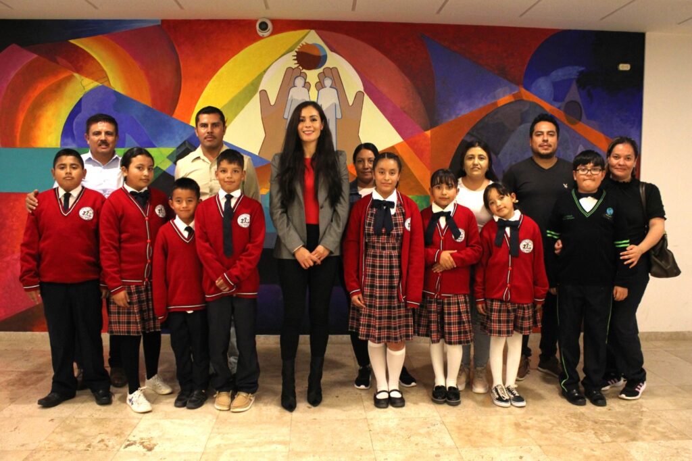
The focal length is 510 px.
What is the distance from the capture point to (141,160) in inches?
111

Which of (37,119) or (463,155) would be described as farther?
(37,119)

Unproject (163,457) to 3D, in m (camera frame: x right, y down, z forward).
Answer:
(-0.85, 1.05, 2.35)

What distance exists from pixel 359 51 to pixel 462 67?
831 mm

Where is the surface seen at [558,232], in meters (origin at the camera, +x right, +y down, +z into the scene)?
(1.27, 0.01, 3.04)

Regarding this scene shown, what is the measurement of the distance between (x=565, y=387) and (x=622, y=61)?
8.85ft

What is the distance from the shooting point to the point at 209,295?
9.09ft

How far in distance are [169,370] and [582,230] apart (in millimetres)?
2801

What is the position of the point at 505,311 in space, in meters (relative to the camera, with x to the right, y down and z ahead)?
(0.90, 0.46, 2.87)

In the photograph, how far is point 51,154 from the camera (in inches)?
156

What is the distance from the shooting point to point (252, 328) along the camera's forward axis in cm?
288

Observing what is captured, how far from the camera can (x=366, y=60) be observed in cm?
396

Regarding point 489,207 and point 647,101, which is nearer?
point 489,207

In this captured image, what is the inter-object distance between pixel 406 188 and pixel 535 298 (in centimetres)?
147

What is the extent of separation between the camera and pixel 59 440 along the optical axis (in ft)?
8.19

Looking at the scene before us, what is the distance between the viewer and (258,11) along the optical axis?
147 inches

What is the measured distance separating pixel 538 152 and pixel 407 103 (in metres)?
1.19

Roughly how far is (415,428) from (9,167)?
362cm

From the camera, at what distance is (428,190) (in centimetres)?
407

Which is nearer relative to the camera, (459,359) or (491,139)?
(459,359)

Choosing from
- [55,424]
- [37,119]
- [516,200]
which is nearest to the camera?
[55,424]

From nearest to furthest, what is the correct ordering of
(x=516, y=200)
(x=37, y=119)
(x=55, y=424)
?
(x=55, y=424) → (x=516, y=200) → (x=37, y=119)

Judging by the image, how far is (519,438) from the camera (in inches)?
100.0
